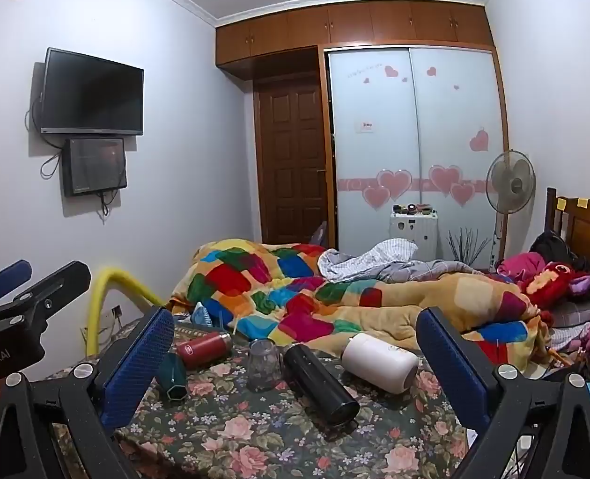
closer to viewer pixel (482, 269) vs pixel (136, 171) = pixel (136, 171)
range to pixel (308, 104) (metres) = 2.87
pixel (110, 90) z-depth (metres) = 1.21
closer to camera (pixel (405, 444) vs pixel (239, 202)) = pixel (405, 444)
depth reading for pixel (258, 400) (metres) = 0.49
